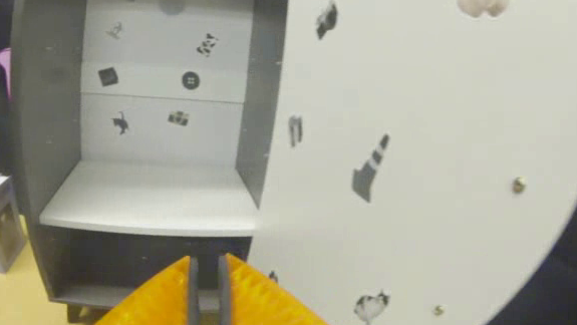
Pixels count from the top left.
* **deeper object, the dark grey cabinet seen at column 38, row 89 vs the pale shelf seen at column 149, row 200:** The pale shelf
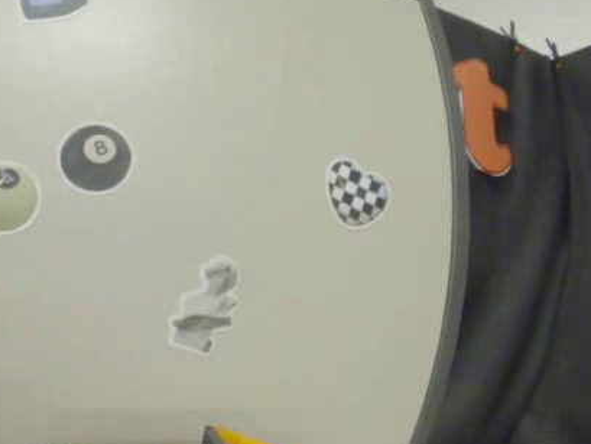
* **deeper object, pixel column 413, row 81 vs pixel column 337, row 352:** Pixel column 413, row 81
